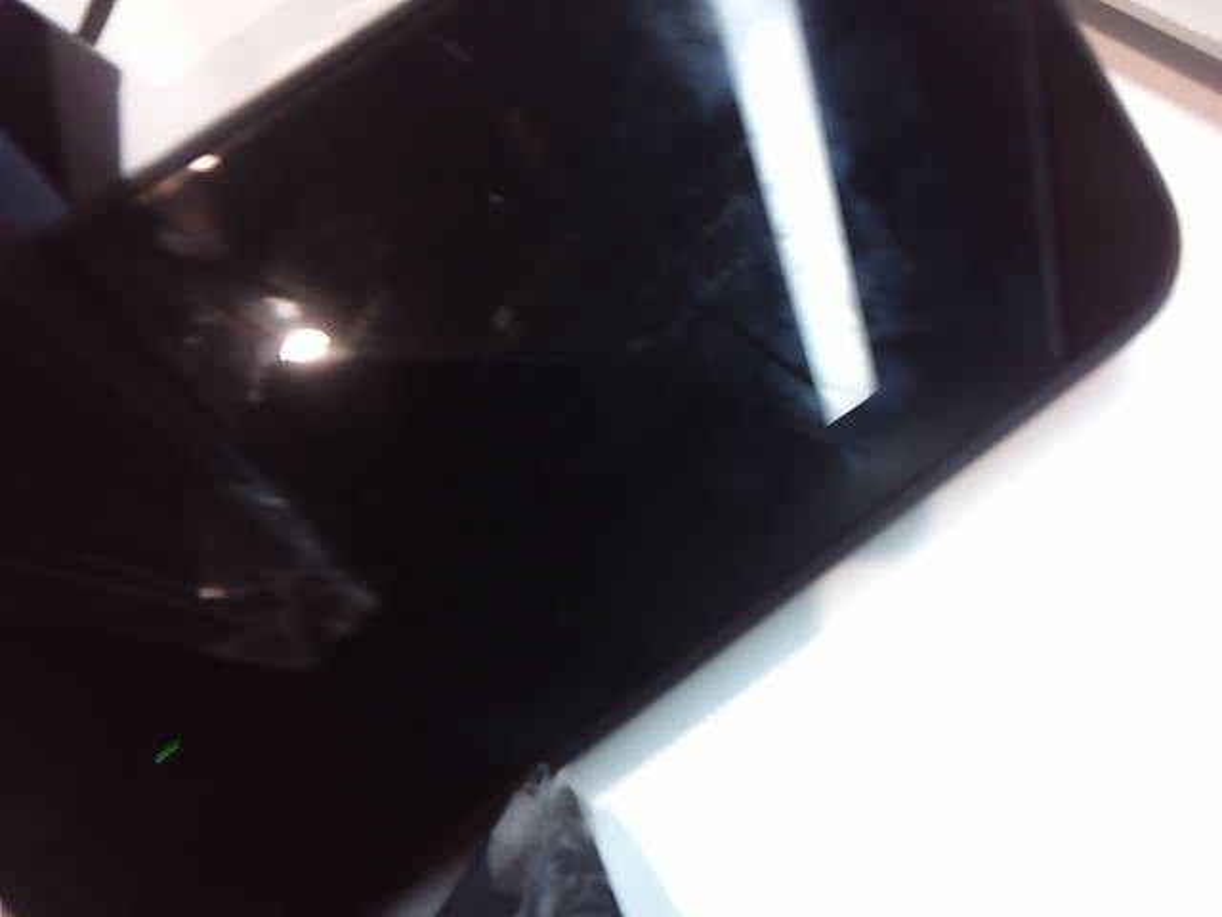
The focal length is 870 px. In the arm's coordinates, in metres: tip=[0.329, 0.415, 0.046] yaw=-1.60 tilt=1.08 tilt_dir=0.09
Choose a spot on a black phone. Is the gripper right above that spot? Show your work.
Black phone: pixel (426, 511)
Going straight down, the gripper lands at: (571, 810)
Gap right in the picture ≈ -0.013 m
Gap up in the picture ≈ 0.031 m
Picture right, in the arm's axes = (cos(yaw), sin(yaw)) = (cos(-1.60), sin(-1.60)) = (-0.029, -1.000)
Picture up, in the arm's axes = (-sin(yaw), cos(yaw)) = (1.000, -0.029)
Move = gap right · picture right + gap up · picture up = -0.013 · (-0.029, -1.000) + 0.031 · (1.000, -0.029) = (0.031, 0.012) m
Goal = tip + move = (0.329, 0.415) + (0.031, 0.012) = (0.360, 0.427) m
Length of the move = √(0.031² + 0.012²) = 0.033 m
Lined up (within 0.02 m)? 0.033 ≥ 0.02, so no
